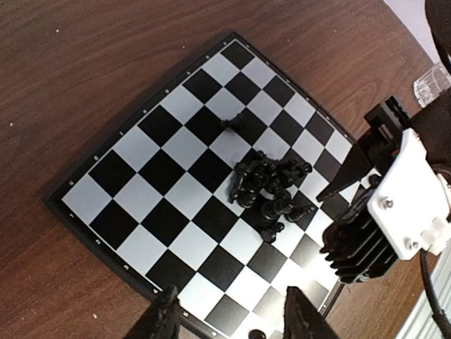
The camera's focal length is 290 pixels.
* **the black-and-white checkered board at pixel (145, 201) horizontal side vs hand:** left
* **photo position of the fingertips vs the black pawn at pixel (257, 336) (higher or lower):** higher
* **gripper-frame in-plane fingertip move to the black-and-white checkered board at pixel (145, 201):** left 76mm, down 52mm
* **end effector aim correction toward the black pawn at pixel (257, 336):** right 23mm, down 164mm
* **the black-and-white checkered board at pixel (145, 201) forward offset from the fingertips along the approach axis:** 137mm
